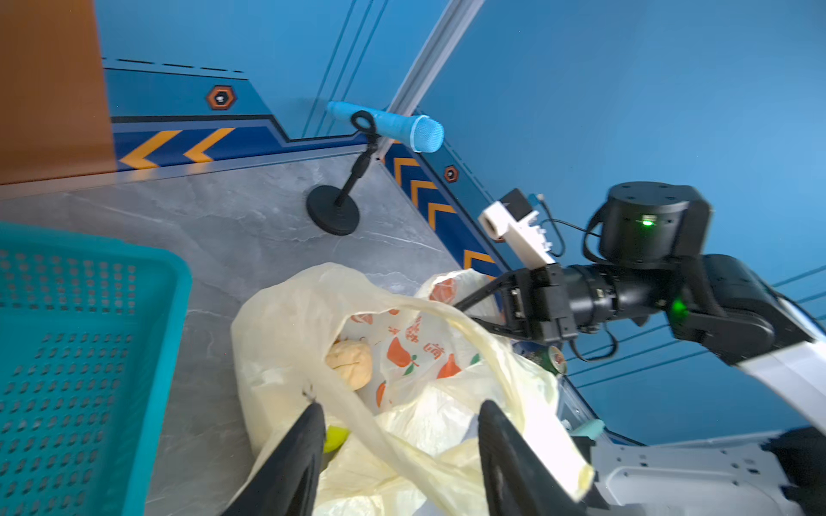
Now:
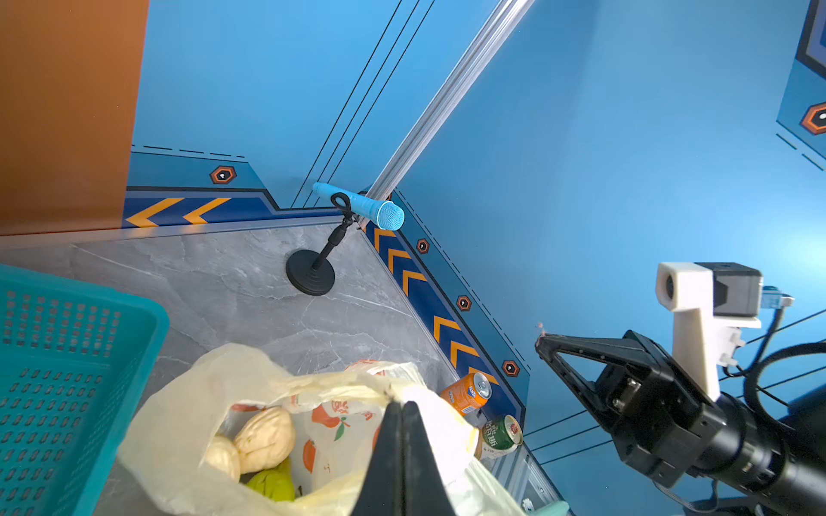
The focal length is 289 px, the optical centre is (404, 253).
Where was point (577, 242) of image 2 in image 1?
[641, 154]
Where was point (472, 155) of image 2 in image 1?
[511, 54]
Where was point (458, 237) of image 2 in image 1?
[492, 160]
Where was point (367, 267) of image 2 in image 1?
[391, 202]
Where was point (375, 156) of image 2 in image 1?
[393, 67]
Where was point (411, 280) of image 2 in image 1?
[438, 213]
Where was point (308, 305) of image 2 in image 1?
[335, 245]
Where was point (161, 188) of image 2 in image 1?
[152, 118]
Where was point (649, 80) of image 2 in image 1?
out of view
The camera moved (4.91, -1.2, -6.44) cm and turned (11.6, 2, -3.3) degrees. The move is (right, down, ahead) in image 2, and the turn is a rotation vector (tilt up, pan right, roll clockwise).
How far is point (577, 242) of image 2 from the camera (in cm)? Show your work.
Same point in image 1: (641, 154)
Lens distortion: small
Corrected for the turn = (641, 154) rotated by (-11.6, -2, 3.3) degrees = (619, 230)
Parallax in x = 619 - 577 = 42 px
Pixels from centre = 619 - 404 = 215 px
Depth = (focal length * move right - pixels from centre * move ahead) / parallax = (289 * 4.91 - 215 * (-6.44)) / 42 = (1418.99 - (-1384.6)) / 42 = 2803.59 / 42 = 66.8 cm
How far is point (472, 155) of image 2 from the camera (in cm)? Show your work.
Same point in image 1: (511, 54)
Lens distortion: small, but non-square pixels can throw off triangulation
Depth by eye: about 77.6 cm
